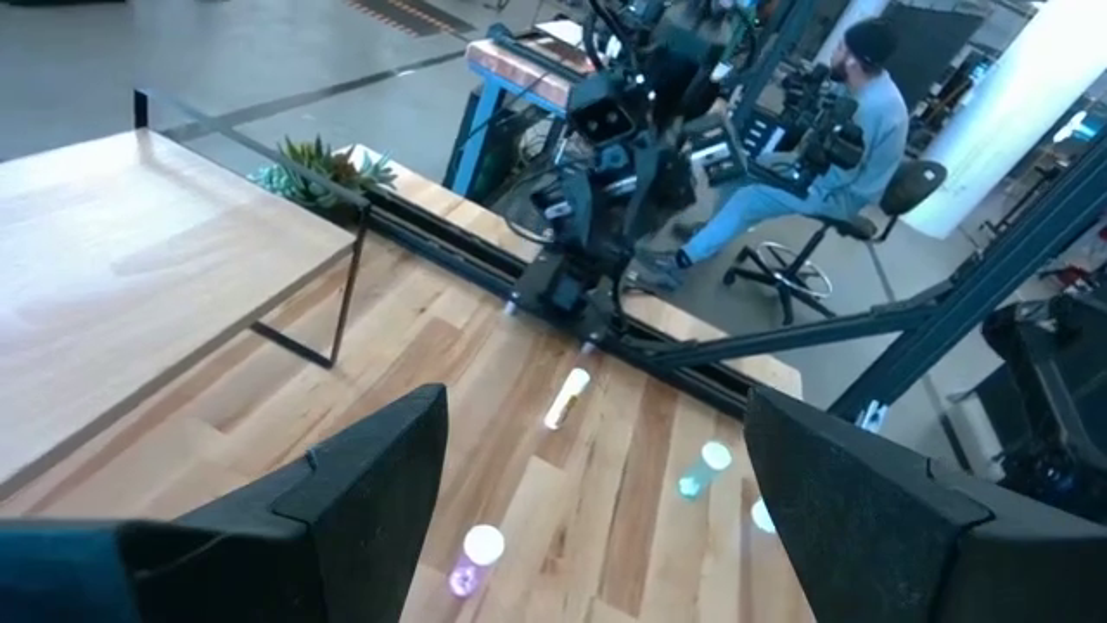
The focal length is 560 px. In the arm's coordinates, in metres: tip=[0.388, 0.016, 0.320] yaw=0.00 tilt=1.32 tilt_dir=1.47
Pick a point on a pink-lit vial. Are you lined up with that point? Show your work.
Pink-lit vial: at (481, 551)
Going straight down, the gripper lands: below the picture
Offset right in the picture ≈ 0.038 m
Offset up in the picture ≈ 0.137 m
Picture right, in the arm's axes = (cos(yaw), sin(yaw)) = (cos(0.00), sin(0.00)) = (1.000, 0.000)
Picture up, in the arm's axes = (-sin(yaw), cos(yaw)) = (0.000, 1.000)
Move = offset right × picture right + offset up × picture up = 0.038 × (1.000, 0.000) + 0.137 × (0.000, 1.000) = (0.038, 0.137) m
Target = tip + move = (0.388, 0.016) + (0.038, 0.137) = (0.426, 0.153) m
Distance to move = √(0.038² + 0.137²) = 0.142 m
Lined up (within 0.02 m)? 0.142 ≥ 0.02, so no
